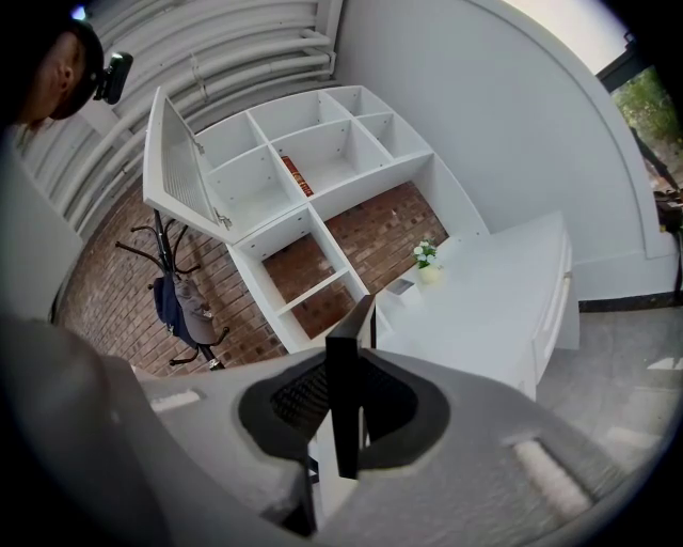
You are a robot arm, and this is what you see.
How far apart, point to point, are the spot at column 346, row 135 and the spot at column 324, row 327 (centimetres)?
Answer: The distance is about 100.2 cm.
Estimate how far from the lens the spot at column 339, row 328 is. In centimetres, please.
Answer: 10.0 cm, roughly.
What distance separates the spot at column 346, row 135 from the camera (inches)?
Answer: About 27.6 in from the camera.
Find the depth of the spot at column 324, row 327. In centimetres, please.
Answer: 77.7 cm from the camera.
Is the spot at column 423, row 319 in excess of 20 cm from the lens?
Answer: yes
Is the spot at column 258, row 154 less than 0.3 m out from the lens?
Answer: no
